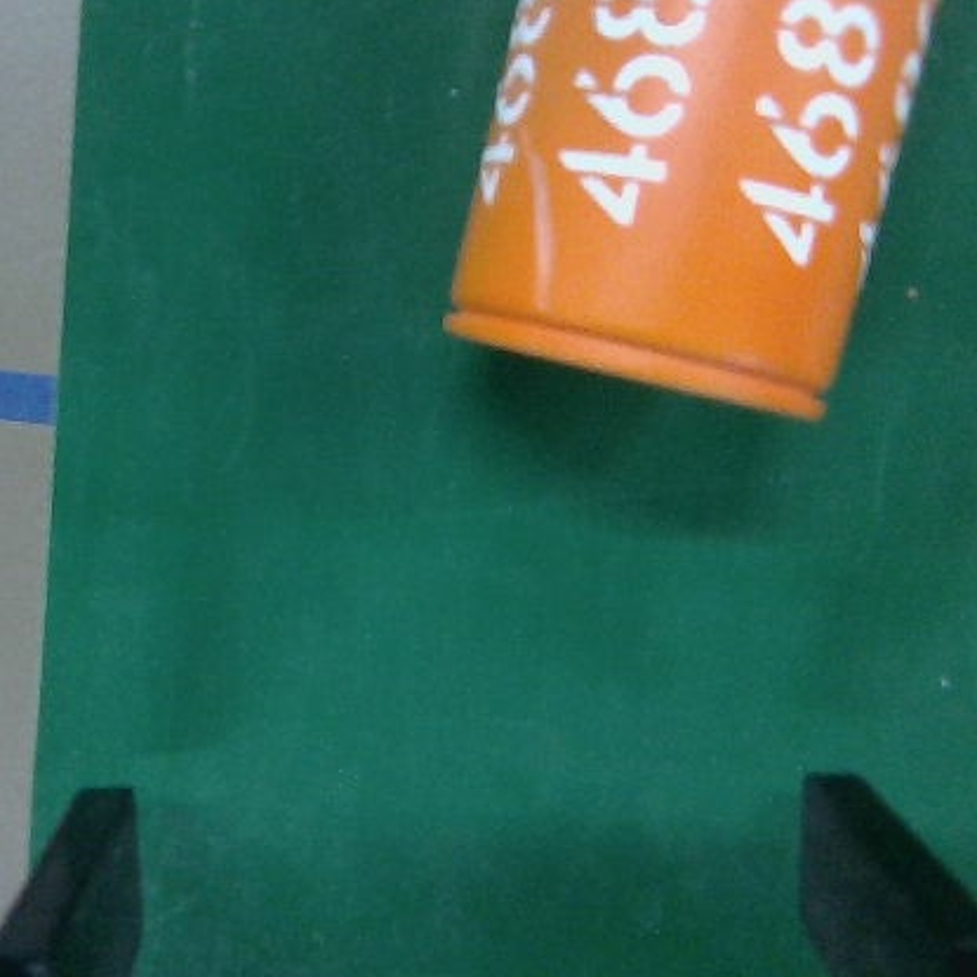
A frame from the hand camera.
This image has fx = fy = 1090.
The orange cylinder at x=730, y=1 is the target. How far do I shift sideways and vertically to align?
2.6 centimetres right / 10.6 centimetres up
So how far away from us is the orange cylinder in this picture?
About 11.7 centimetres
